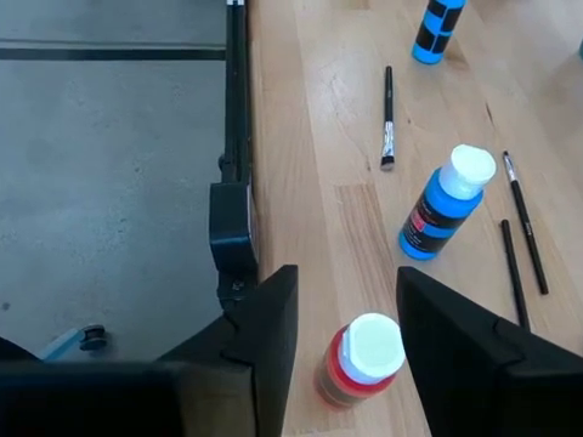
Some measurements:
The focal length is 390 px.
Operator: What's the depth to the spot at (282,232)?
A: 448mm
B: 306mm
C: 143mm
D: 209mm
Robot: B
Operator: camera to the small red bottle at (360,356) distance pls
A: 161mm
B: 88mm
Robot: A
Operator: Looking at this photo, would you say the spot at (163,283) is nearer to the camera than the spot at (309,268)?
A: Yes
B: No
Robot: B
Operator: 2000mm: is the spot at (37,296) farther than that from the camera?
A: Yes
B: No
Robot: B
